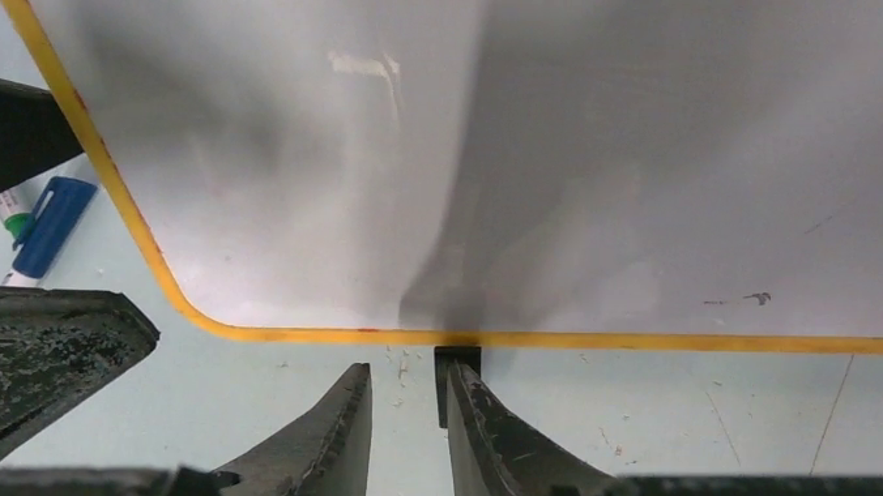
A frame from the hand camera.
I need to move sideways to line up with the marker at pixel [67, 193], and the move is 13.0 cm to the left.
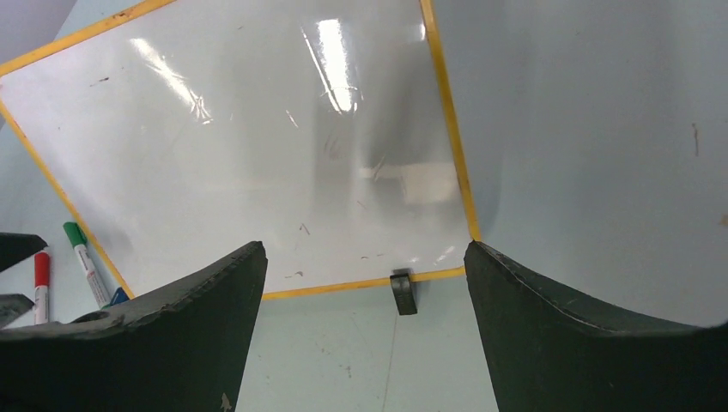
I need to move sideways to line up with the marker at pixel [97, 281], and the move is 28.0 cm to the left.
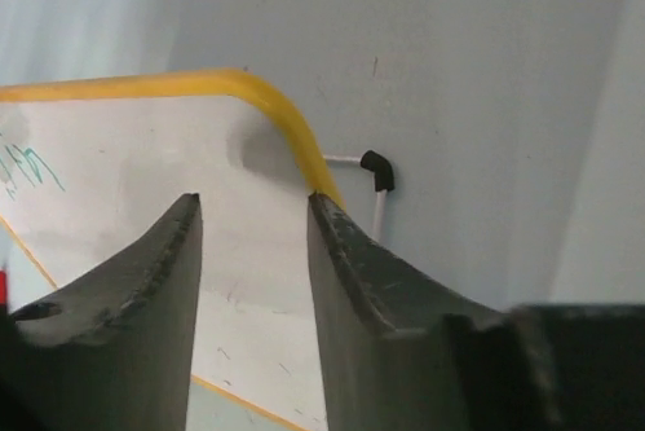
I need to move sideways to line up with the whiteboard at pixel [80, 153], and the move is 7.0 cm to the left.
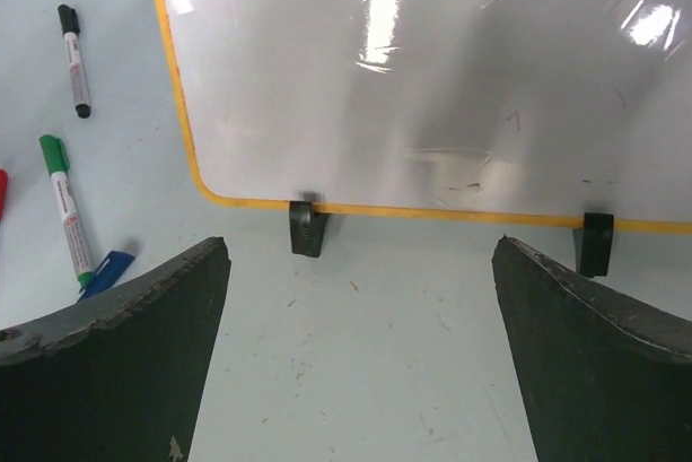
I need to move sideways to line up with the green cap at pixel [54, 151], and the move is 23.3 cm to the left.
